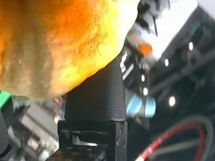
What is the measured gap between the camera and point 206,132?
4.662 meters

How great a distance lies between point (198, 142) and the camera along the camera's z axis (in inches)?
182.75

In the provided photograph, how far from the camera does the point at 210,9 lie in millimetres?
2750

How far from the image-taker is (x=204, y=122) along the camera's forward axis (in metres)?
4.820
